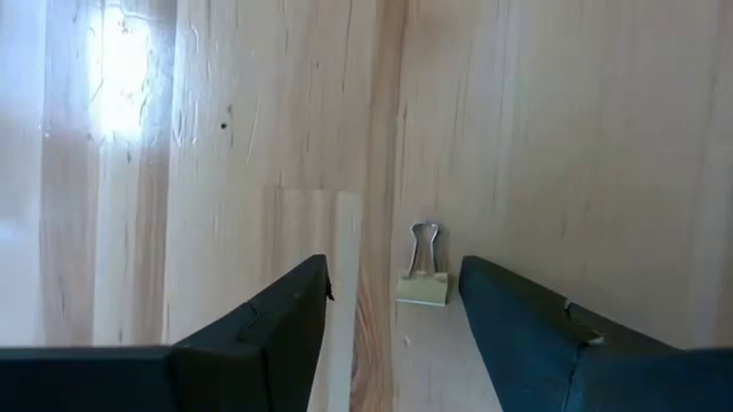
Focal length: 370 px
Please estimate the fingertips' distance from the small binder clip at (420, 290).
My estimate: 9 millimetres.
